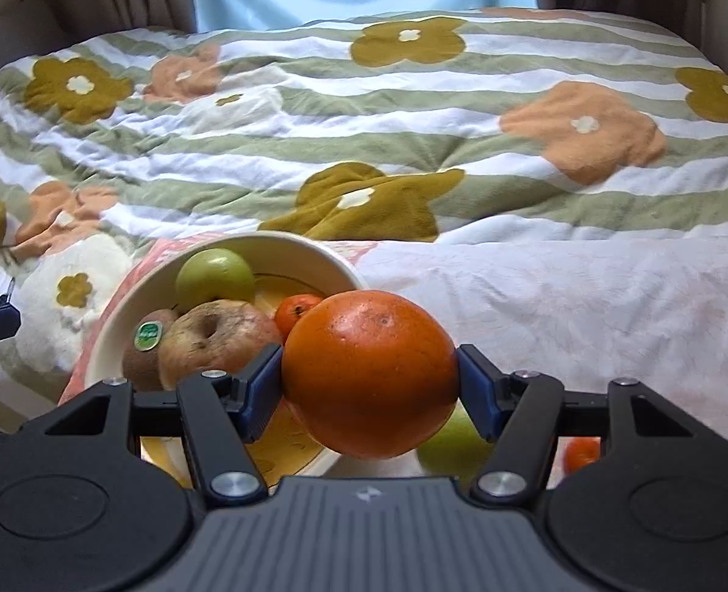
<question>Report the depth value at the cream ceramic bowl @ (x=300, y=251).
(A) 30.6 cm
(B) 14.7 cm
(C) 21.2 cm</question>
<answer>A</answer>
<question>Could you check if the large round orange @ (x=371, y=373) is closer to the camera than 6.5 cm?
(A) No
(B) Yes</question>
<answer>A</answer>
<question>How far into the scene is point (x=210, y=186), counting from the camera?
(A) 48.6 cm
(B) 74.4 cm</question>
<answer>B</answer>
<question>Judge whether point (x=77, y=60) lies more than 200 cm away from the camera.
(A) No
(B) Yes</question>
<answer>A</answer>
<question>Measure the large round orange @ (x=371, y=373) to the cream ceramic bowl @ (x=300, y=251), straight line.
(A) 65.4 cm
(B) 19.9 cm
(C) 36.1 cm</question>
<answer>B</answer>
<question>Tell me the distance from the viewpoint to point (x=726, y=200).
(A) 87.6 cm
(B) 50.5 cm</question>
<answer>B</answer>
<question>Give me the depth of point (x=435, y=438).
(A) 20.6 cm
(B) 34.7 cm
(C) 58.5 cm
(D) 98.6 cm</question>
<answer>A</answer>
